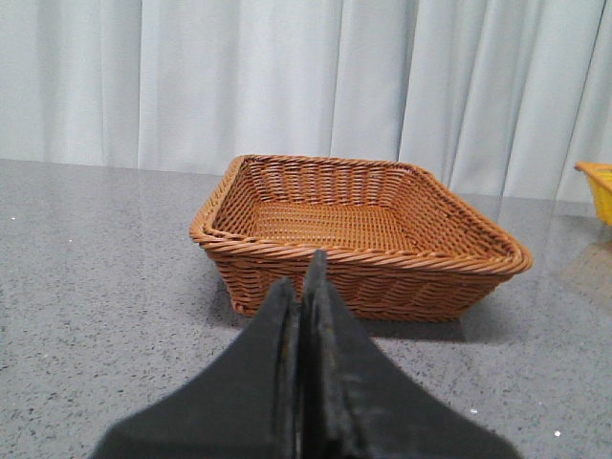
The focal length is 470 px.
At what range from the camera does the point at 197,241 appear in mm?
307

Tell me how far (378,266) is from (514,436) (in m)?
0.118

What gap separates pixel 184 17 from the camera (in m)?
0.711

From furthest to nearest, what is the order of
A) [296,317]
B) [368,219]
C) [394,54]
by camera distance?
[394,54]
[368,219]
[296,317]

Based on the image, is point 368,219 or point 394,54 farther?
point 394,54

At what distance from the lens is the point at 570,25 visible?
2.397 ft

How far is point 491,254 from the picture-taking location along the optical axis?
1.213ft

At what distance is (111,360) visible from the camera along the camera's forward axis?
0.287 meters

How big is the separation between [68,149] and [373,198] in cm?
51.0

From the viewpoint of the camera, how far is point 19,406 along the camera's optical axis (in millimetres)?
242

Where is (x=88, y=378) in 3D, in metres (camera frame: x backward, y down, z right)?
(-0.269, 0.097, -0.124)

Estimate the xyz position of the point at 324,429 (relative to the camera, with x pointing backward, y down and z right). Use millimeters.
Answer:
(-69, 32, 3)

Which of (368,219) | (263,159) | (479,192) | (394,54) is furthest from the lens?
(479,192)

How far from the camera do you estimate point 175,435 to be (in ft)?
0.186

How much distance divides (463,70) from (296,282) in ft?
1.877

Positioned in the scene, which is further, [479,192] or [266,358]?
[479,192]

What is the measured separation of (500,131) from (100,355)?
27.69 inches

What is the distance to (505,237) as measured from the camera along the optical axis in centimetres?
36.3

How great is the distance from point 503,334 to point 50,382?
0.304 metres

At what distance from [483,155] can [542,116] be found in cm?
11.0

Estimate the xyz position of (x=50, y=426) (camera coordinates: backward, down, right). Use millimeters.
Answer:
(-231, 107, -126)

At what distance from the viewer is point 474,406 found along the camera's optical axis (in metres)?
0.271

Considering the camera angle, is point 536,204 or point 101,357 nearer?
point 101,357
